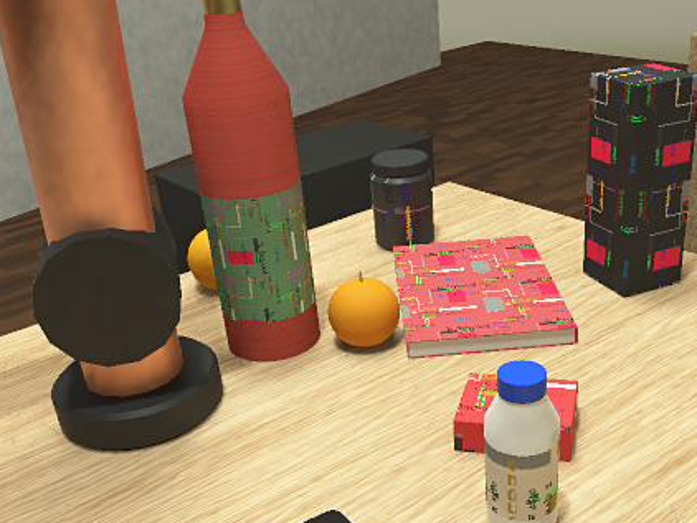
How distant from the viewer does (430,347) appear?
75.4cm

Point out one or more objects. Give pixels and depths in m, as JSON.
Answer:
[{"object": "bottle", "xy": [521, 452], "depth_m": 0.502}, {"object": "box", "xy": [638, 175], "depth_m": 0.779}]

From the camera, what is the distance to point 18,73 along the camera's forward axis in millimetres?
587

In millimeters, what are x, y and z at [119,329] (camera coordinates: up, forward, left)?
(-51, 637, 169)

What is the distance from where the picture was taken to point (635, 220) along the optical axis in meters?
0.795

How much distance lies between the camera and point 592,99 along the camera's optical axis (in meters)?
0.813

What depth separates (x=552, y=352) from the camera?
74.3cm

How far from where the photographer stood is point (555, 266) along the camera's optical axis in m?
0.909

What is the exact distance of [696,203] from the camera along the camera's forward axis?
77.68 inches

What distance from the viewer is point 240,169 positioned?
0.706m
